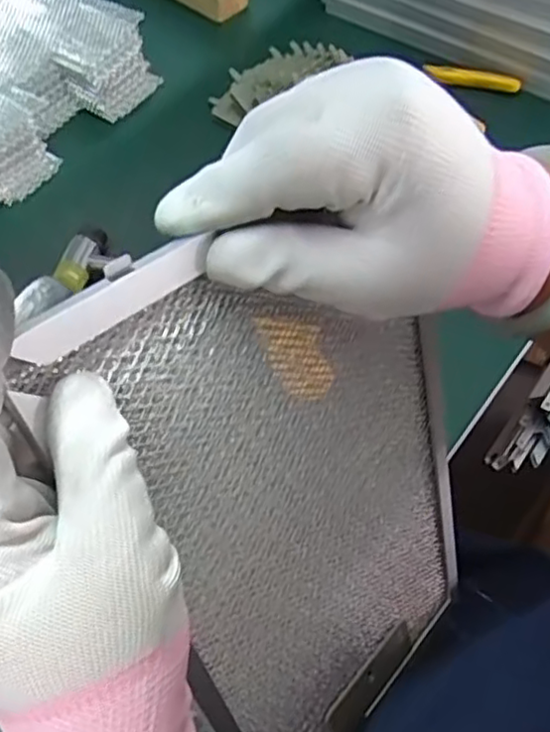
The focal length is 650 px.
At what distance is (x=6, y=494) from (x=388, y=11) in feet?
2.153

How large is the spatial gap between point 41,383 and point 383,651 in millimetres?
308

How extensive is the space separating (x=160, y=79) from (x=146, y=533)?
586 millimetres

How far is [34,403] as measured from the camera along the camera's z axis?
186 millimetres

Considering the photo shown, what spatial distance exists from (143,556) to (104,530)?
1.3 centimetres

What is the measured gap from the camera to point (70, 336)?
0.621ft

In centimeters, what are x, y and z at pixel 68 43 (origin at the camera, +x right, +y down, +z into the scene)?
(-18.5, -28.0, 62.6)

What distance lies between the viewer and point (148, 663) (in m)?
0.170

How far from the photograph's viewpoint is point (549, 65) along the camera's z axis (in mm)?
618

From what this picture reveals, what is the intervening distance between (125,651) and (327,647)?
22.2 centimetres

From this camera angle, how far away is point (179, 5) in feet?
2.458

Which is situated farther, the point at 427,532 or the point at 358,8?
the point at 358,8

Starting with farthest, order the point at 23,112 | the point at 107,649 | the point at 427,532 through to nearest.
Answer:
the point at 23,112 > the point at 427,532 > the point at 107,649

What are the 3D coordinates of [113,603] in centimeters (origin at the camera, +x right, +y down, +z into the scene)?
(-4.4, 6.5, 16.8)

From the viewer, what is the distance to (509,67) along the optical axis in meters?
0.632

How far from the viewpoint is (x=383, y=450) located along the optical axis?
0.351 m

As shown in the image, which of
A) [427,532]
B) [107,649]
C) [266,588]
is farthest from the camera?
[427,532]

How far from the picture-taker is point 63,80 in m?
0.626

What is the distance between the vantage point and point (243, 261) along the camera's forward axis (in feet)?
0.729

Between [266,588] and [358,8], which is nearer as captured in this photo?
[266,588]

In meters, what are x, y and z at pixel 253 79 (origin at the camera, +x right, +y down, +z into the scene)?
(-0.020, -0.245, 0.616)

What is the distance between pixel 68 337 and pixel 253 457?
107mm

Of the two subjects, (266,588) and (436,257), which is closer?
(436,257)
